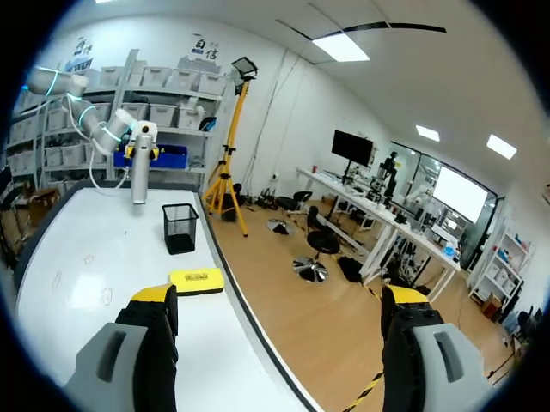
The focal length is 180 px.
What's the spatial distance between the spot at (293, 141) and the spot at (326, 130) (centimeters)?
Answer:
That's roughly 84.2 cm.
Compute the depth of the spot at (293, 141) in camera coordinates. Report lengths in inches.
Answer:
Around 117.1 in.
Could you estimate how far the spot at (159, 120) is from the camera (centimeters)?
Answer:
Depth: 135.2 cm.
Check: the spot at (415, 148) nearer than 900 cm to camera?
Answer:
Yes
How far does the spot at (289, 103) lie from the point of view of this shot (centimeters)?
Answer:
Looks like 258.9 cm.
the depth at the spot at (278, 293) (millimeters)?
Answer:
1339 mm from the camera.
